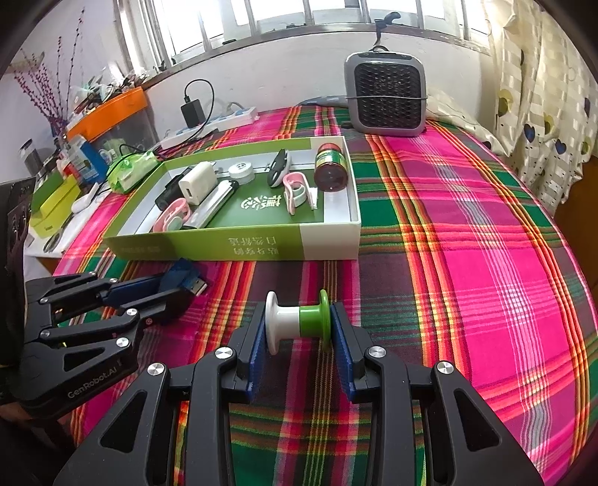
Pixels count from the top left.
What's the camera's distance to the surface at (317,242)? Round it.
15 centimetres

Which is farther from the spot the photo was taken from, the surface at (346,233) or the surface at (332,425)?
the surface at (346,233)

Depth reading at the surface at (407,367)? Round it.
7 centimetres

